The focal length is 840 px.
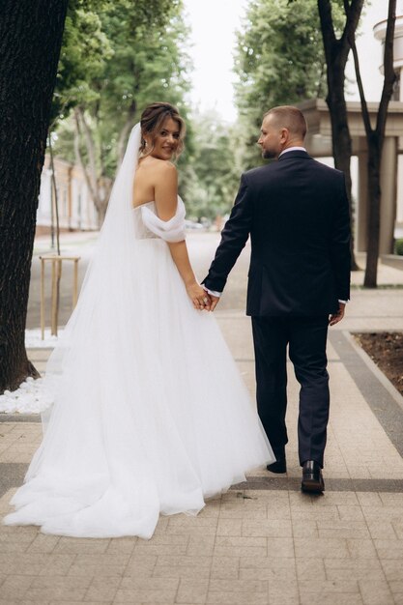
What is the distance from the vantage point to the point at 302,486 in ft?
14.9

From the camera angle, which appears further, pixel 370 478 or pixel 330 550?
pixel 370 478

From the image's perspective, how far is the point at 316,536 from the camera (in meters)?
3.92

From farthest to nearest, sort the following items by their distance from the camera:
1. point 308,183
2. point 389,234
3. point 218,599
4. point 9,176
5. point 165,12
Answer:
1. point 389,234
2. point 165,12
3. point 9,176
4. point 308,183
5. point 218,599

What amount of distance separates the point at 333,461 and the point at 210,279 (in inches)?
60.2

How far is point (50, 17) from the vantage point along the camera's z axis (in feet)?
21.8

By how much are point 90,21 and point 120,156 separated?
21247mm

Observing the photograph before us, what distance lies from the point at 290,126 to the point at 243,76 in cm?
3368

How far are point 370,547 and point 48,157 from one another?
54.2m

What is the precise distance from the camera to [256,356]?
4797mm

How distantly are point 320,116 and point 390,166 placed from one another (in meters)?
5.21

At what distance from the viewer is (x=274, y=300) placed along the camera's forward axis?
4.53 m

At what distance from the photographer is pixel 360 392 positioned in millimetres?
7355

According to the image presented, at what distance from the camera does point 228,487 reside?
175 inches

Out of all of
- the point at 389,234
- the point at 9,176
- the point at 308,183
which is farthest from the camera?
the point at 389,234

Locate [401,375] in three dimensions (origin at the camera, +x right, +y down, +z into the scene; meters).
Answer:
(2.02, 0.74, 8.47)

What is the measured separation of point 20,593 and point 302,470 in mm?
1828

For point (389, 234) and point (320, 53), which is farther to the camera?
point (320, 53)

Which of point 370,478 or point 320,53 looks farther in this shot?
point 320,53

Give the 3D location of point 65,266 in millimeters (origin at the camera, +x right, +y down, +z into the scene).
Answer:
(-4284, -1139, 26375)

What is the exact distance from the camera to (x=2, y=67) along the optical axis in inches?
257

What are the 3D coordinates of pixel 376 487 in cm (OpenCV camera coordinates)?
(98, 103, 468)

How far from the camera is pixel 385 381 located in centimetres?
783
